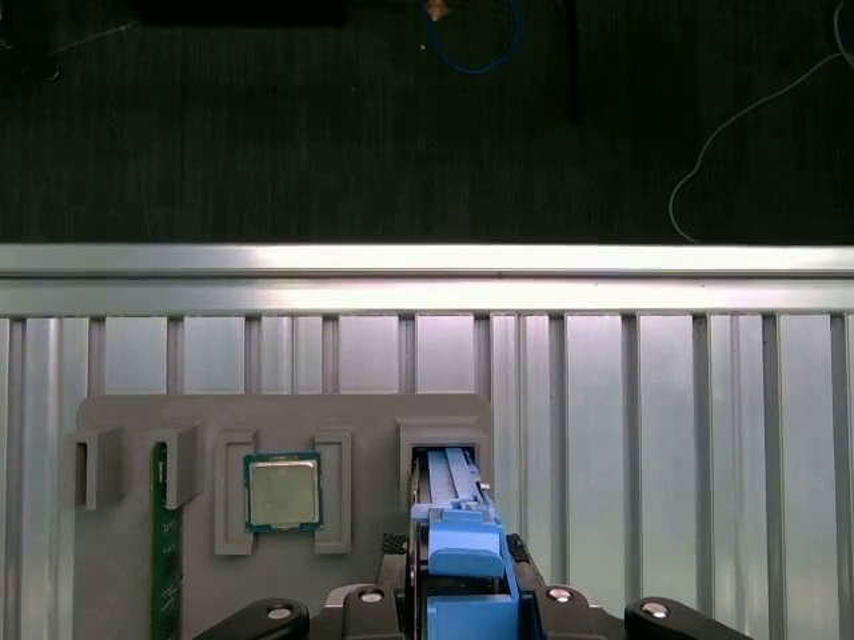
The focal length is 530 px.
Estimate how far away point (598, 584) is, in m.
0.277
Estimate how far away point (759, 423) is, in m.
0.286
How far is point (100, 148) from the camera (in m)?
1.068
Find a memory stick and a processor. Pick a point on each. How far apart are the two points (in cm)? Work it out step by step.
Memory stick: pixel (164, 560), depth ≈ 24.3 cm
Processor: pixel (283, 490), depth ≈ 24.8 cm
Gap in the image plane ≈ 6.3 cm
Depth gap = 24.8 - 24.3 = 0.5 cm
Distance = √(gap in the image plane² + depth gap²) = √(6.3² + 0.5²) = 6.3 cm
